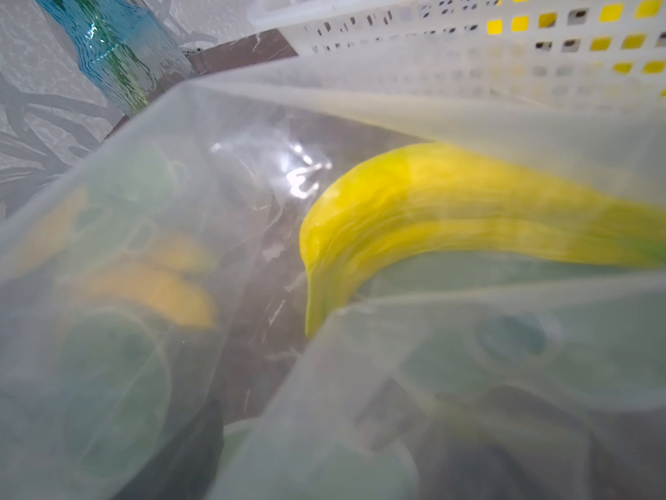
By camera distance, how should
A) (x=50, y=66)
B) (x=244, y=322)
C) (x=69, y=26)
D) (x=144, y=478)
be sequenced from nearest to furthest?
(x=144, y=478) → (x=244, y=322) → (x=69, y=26) → (x=50, y=66)

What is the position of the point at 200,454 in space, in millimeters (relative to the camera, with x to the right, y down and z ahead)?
(-37, 53, 78)

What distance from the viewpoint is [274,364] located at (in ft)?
0.599

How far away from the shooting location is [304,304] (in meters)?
0.196

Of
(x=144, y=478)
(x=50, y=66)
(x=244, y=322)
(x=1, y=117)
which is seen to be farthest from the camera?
(x=50, y=66)

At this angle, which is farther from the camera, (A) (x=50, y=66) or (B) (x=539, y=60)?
(A) (x=50, y=66)

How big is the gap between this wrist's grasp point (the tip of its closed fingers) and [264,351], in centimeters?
10.7

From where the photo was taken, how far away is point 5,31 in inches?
18.35

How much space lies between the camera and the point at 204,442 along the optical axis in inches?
3.16

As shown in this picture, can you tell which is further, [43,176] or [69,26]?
[43,176]

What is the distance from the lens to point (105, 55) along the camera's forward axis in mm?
358

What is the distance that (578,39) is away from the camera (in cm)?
13.7

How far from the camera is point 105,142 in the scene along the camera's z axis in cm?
50.1

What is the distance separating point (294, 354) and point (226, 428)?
0.184 ft

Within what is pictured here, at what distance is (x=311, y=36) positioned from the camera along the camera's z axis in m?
0.190

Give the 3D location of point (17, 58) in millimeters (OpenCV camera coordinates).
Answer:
(-544, -308, 481)

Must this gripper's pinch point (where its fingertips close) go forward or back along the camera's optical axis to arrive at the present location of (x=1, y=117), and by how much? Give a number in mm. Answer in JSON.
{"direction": "forward", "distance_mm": 382}

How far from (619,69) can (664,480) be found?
0.169m

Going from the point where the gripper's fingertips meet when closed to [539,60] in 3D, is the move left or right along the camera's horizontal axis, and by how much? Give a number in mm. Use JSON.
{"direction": "right", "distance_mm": 116}

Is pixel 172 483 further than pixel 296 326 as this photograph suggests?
No

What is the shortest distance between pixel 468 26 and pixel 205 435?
20.4 centimetres

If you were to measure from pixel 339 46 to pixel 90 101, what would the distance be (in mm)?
641

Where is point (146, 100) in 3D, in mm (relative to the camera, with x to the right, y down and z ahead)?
(-268, -199, 402)

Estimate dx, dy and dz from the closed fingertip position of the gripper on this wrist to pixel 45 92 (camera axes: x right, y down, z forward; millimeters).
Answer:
(-530, -323, 420)

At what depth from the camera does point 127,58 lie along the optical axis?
0.370 meters

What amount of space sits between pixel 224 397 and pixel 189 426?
0.114 meters

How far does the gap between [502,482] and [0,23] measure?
0.813 m
